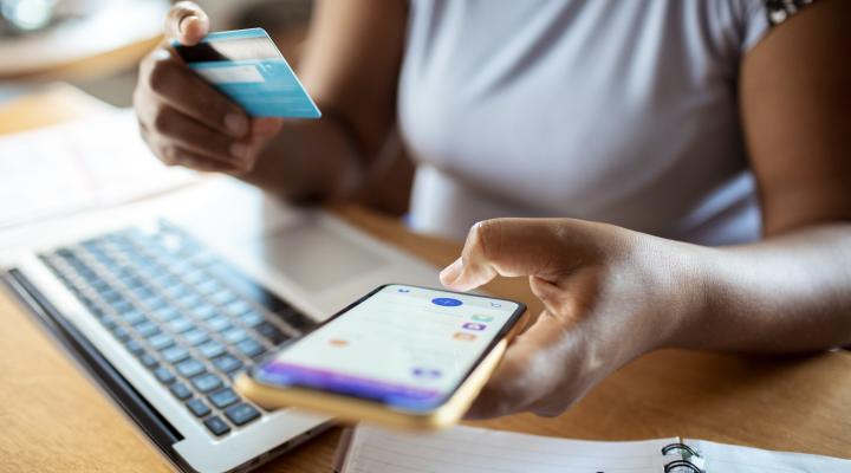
Input: Tell me the distance from the camera to the gold phone case. Use centimetres. Answer in JSON.
Output: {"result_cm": 49.3}
Input: In terms of depth, which comes first from the camera: the laptop keyboard or the smartphone? Answer in JSON.
Output: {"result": "smartphone"}
Input: Report the longest visible dimension of the blue credit card at (249, 73). Use centimetres. Answer in JSON.
Output: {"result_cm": 9.7}
Input: The smartphone width (centimetres)? Answer in JSON.
Output: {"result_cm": 6.2}
Input: closest to cam between the laptop trackpad and the blue credit card at (249, 73)? Answer in JSON.
Output: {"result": "blue credit card"}
